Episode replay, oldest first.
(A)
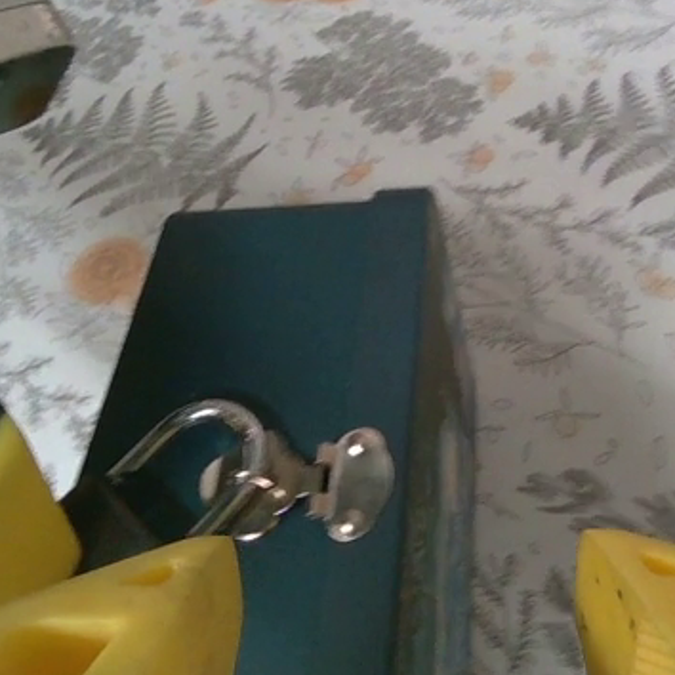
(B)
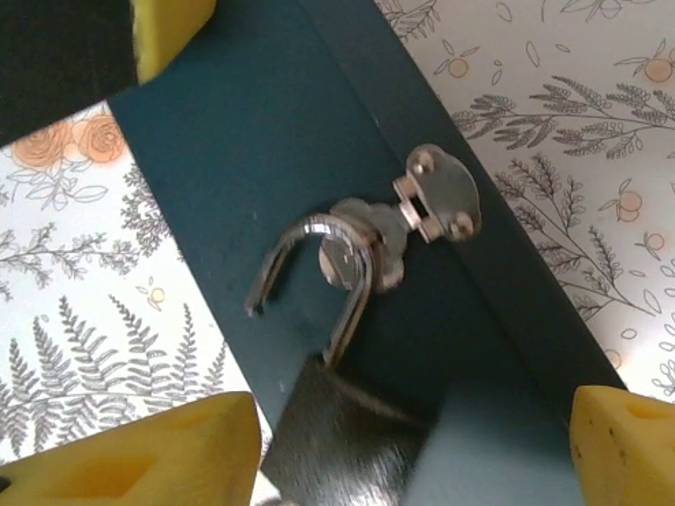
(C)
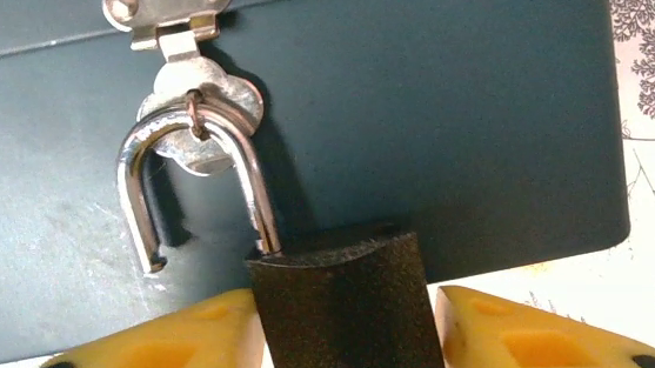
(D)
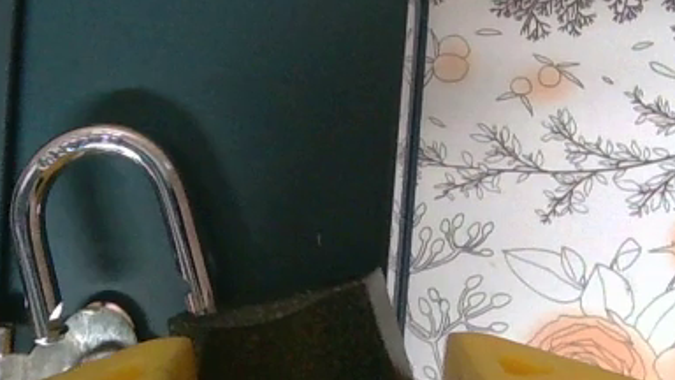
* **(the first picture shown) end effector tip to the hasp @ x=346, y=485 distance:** 0.061 m
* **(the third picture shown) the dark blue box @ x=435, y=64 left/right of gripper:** right
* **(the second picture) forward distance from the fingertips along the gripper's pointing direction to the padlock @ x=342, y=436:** 0.014 m
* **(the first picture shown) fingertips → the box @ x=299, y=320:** 0.089 m
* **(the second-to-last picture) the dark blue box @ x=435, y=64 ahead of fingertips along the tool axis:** 0.013 m
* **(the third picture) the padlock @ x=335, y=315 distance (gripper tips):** 0.017 m
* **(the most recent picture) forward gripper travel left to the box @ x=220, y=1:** 0.031 m
